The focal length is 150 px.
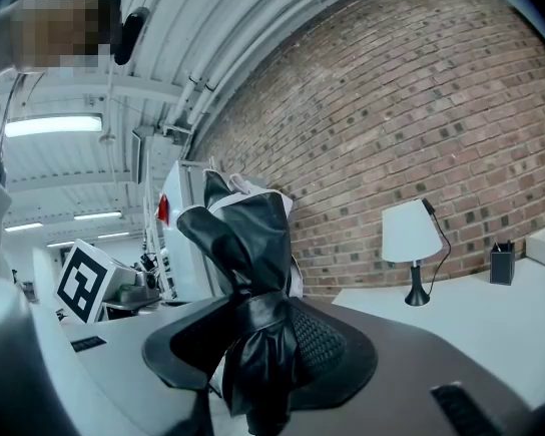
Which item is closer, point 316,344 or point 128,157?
point 316,344

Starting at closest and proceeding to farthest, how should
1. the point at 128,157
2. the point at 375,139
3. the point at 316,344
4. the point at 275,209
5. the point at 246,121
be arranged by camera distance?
the point at 316,344, the point at 275,209, the point at 375,139, the point at 246,121, the point at 128,157

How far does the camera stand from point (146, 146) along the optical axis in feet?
4.952

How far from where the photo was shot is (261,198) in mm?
108

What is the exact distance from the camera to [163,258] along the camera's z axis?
975 mm

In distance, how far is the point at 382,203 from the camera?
61.0cm

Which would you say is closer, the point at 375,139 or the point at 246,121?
the point at 375,139

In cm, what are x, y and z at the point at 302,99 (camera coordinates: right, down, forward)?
(19.0, -72.7, 80.4)

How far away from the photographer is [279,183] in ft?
3.221

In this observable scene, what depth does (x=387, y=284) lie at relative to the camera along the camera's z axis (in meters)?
0.599

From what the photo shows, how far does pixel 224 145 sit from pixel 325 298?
150.6cm

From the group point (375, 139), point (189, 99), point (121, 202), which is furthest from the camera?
point (121, 202)

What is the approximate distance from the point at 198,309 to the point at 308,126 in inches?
38.05

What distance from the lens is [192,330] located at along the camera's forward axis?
0.062m

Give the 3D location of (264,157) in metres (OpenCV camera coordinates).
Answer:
(-0.050, -0.427, 1.041)

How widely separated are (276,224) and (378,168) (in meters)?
0.727

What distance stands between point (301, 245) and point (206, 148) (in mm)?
1525

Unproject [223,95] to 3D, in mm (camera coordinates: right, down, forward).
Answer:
(-484, -1277, 1298)

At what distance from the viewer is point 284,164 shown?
0.941 metres

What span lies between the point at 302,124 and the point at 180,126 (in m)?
1.449

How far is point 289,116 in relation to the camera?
0.878 m

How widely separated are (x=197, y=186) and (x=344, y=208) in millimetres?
697

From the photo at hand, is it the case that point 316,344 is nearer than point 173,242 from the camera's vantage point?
Yes
